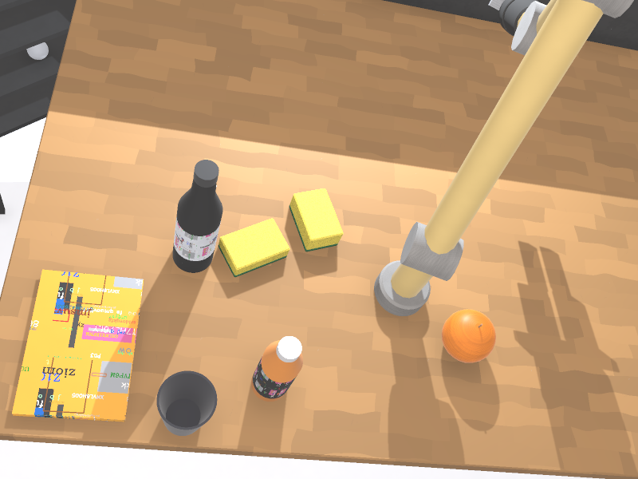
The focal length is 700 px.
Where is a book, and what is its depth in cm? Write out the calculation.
Pixel: (80, 347)
Opposite edges: (68, 418), (87, 274)
Span in pixels = sqrt((87 - 68)^2 + (418 - 274)^2) = 145 px
Real span ≈ 20.3 cm
Distance = focal length * real span / span in pixels = 700 * 20.3 / 145 = 98.0 cm
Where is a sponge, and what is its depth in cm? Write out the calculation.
Pixel: (254, 247)
Opposite edges: (224, 258), (282, 235)
Span in pixels = sqrt((282 - 224)^2 + (258 - 235)^2) = 62 px
Real span ≈ 9.5 cm
Distance = focal length * real span / span in pixels = 700 * 9.5 / 62 = 107.3 cm
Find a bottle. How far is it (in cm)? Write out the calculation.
Pixel: (277, 369)
Opposite edges: (261, 359), (295, 376)
Span in pixels = sqrt((295 - 261)^2 + (376 - 359)^2) = 38 px
Real span ≈ 4.9 cm
Distance = focal length * real span / span in pixels = 700 * 4.9 / 38 = 90.3 cm
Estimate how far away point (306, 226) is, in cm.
107.9
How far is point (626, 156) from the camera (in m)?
1.369
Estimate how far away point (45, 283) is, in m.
0.973
